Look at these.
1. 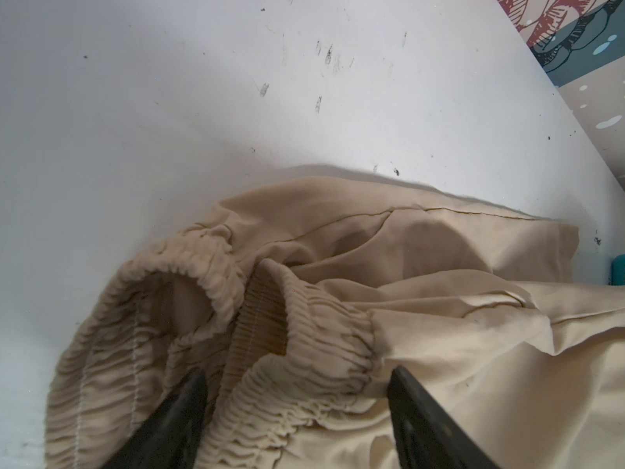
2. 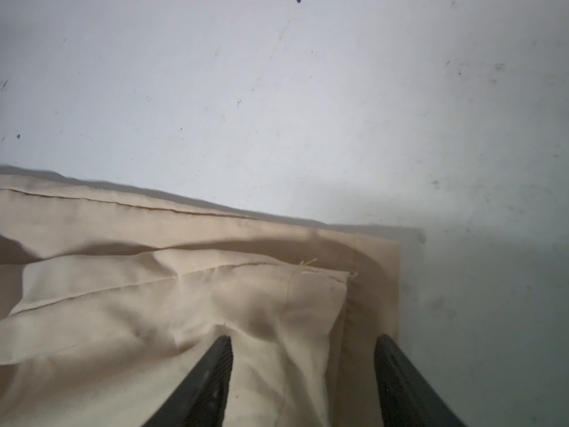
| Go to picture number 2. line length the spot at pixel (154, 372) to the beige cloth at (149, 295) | 37 mm |
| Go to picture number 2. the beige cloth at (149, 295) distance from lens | 145 mm |
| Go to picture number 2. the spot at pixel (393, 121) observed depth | 132 mm |
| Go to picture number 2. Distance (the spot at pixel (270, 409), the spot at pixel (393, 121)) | 152 mm |
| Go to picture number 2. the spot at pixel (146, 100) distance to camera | 210 mm |
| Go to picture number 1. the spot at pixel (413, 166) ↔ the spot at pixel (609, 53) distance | 360 mm |
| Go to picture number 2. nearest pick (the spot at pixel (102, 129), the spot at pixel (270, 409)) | the spot at pixel (270, 409) |
